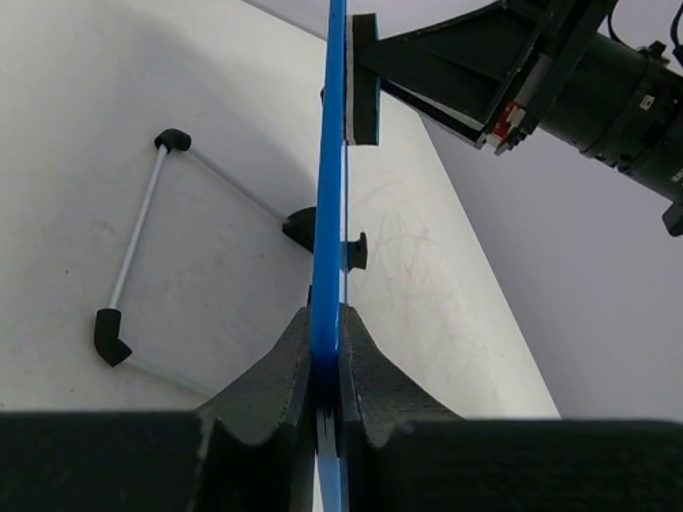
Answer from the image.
depth of the surface at (x=301, y=60): 56 cm
greater camera distance (the surface at (x=190, y=218), the surface at (x=47, y=106)): The surface at (x=190, y=218)
distance from camera to the surface at (x=487, y=71): 27 cm
the surface at (x=79, y=262) depth estimate: 24 cm
3D dist the surface at (x=47, y=106) to the surface at (x=190, y=218): 9 cm
